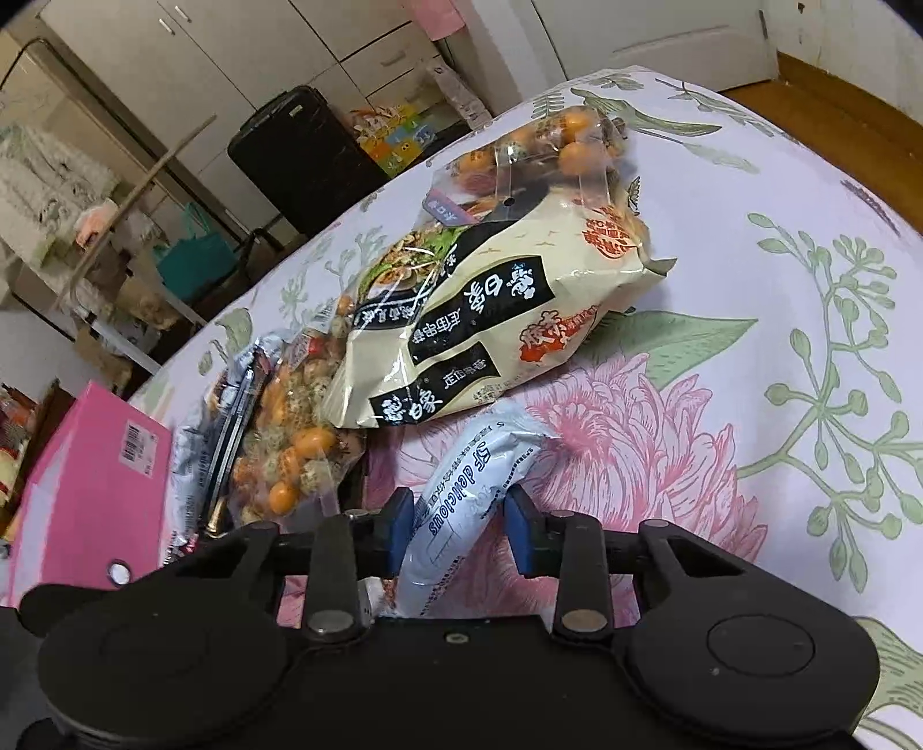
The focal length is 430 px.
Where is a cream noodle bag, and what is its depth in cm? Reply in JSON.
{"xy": [508, 312], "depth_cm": 15.2}
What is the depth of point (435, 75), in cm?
123.1
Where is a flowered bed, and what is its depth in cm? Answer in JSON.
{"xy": [750, 277], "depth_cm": 13.9}
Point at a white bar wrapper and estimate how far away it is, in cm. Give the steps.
Location: (479, 485)
Edges: (425, 485), (484, 529)
Apparent span = √((484 − 425)² + (529 − 485)²) = 74 px
Physical span ≈ 2.3 cm
Distance = focal length × physical span / apparent span = 430 × 2.3 / 74 = 13.4 cm
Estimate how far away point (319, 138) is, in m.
1.200
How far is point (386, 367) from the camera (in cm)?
17.9
